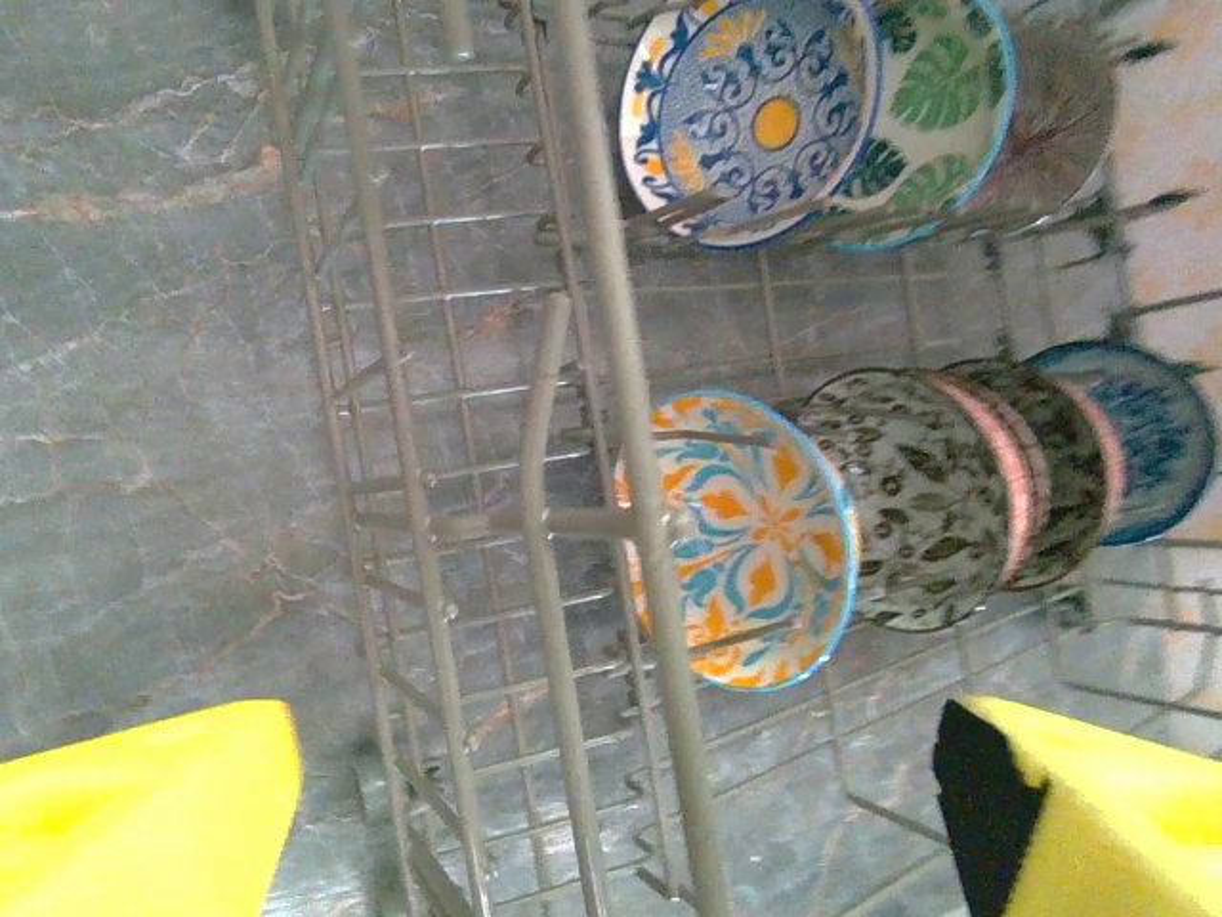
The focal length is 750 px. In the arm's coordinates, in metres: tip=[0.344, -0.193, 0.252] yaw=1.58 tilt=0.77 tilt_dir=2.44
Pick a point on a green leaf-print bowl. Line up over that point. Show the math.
Green leaf-print bowl: pixel (948, 48)
Spot straight below the gripper: (419, 656)
Gap right in the picture ≈ 0.262 m
Gap up in the picture ≈ 0.251 m
Picture right, in the arm's axes = (cos(yaw), sin(yaw)) = (cos(1.58), sin(1.58)) = (-0.009, 1.000)
Picture up, in the arm's axes = (-sin(yaw), cos(yaw)) = (-1.000, -0.009)
Move = gap right × picture right + gap up × picture up = 0.262 × (-0.009, 1.000) + 0.251 × (-1.000, -0.009) = (-0.253, 0.260) m
New position = tip + move = (0.344, -0.193) + (-0.253, 0.260) = (0.091, 0.067) m
Length of the move = √((-0.253)² + 0.260²) = 0.363 m
Lined up before moving (within 0.02 m)? 0.363 ≥ 0.02, so no
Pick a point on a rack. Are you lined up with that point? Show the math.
Rack: pixel (503, 323)
Spot straight below the gripper: (419, 656)
Gap right in the picture ≈ 0.085 m
Gap up in the picture ≈ 0.124 m
Picture right, in the arm's axes = (cos(yaw), sin(yaw)) = (cos(1.58), sin(1.58)) = (-0.009, 1.000)
Picture up, in the arm's axes = (-sin(yaw), cos(yaw)) = (-1.000, -0.009)
Move = gap right × picture right + gap up × picture up = 0.085 × (-0.009, 1.000) + 0.124 × (-1.000, -0.009) = (-0.125, 0.084) m
New position = tip + move = (0.344, -0.193) + (-0.125, 0.084) = (0.219, -0.109) m
Length of the move = √((-0.125)² + 0.084²) = 0.151 m
Lined up (within 0.02 m)? 0.151 ≥ 0.02, so no
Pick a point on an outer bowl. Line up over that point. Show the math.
Outer bowl: pixel (766, 553)
Spot straight below the gripper: (419, 656)
Gap right in the picture ≈ 0.187 m
Gap up in the picture ≈ 0.016 m
Picture right, in the arm's axes = (cos(yaw), sin(yaw)) = (cos(1.58), sin(1.58)) = (-0.009, 1.000)
Picture up, in the arm's axes = (-sin(yaw), cos(yaw)) = (-1.000, -0.009)
Move = gap right × picture right + gap up × picture up = 0.187 × (-0.009, 1.000) + 0.016 × (-1.000, -0.009) = (-0.018, 0.187) m
New position = tip + move = (0.344, -0.193) + (-0.018, 0.187) = (0.326, -0.006) m
Length of the move = √((-0.018)² + 0.187²) = 0.188 m
Lined up before moving (within 0.02 m)? 0.188 ≥ 0.02, so no
